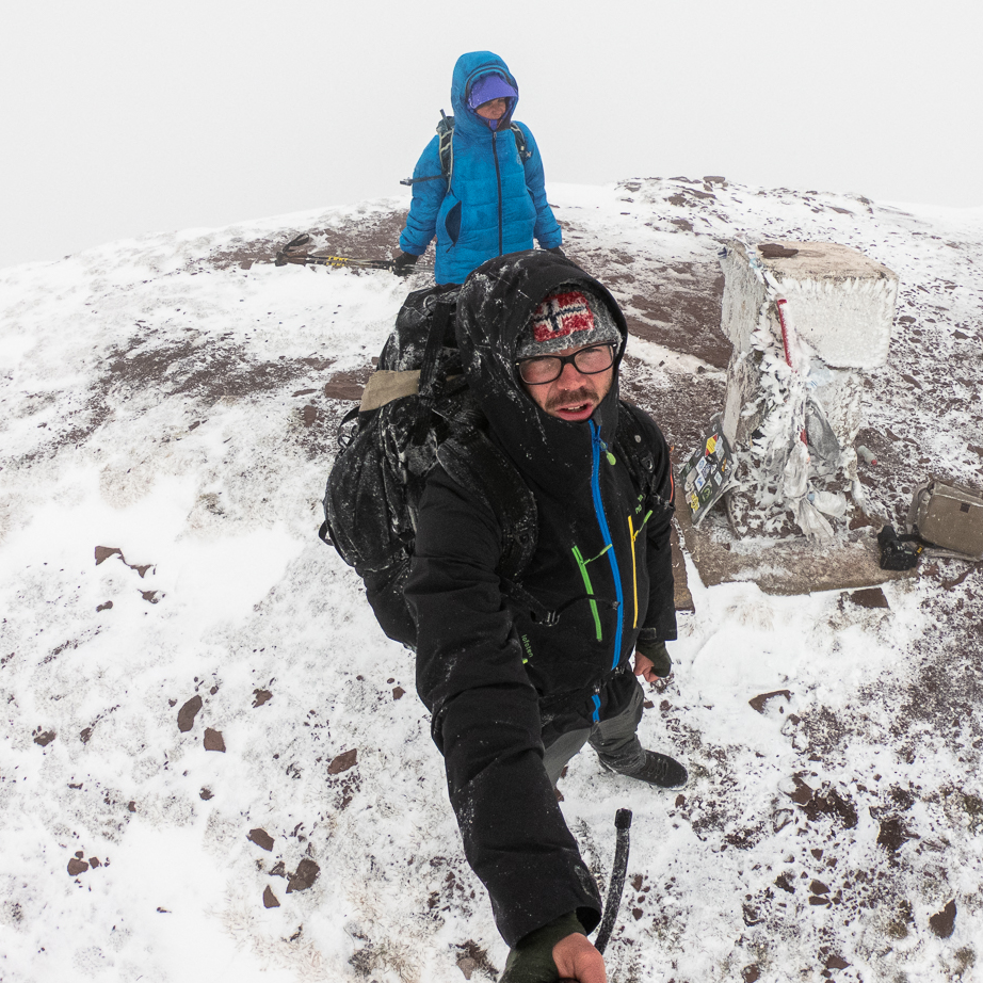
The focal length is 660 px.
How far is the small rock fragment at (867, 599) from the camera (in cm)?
490.6
